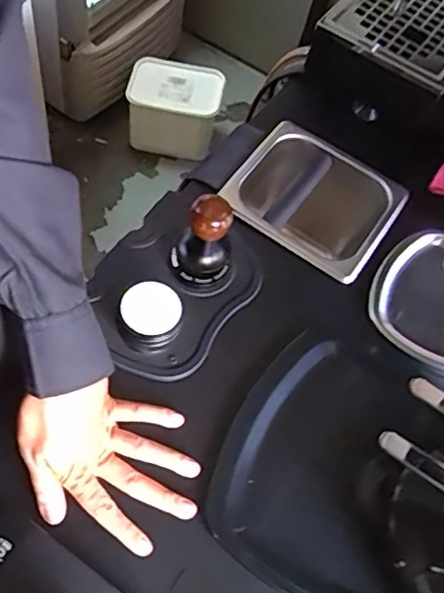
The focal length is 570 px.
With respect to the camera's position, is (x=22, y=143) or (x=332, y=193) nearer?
(x=22, y=143)

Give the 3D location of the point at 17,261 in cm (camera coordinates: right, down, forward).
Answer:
(-14.0, -2.4, 37.3)

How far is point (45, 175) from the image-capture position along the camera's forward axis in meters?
0.380

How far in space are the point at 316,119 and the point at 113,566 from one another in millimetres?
606

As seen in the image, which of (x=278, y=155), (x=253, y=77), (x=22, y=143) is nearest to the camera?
(x=22, y=143)

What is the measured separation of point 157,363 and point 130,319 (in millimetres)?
56

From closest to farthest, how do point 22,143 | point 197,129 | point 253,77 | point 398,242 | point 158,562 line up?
point 22,143
point 158,562
point 398,242
point 197,129
point 253,77

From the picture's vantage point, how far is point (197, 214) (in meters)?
0.516

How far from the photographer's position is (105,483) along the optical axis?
469mm

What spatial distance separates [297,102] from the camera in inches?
31.11

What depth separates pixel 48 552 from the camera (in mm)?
420

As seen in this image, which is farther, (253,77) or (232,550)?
(253,77)

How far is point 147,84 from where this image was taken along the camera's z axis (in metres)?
1.730

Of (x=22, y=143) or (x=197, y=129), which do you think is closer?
(x=22, y=143)

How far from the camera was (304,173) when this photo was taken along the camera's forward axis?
72.6 centimetres

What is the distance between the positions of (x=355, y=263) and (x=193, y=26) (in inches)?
69.74

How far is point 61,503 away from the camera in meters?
0.453

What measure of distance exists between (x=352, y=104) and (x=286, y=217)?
0.525ft

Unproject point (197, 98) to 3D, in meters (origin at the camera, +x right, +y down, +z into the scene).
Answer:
(-0.080, -0.588, 1.721)

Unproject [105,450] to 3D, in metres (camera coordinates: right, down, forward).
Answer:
(-0.101, 0.133, 0.477)

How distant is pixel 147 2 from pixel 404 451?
1728mm

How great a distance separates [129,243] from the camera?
1.944 feet

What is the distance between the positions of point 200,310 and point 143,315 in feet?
0.256
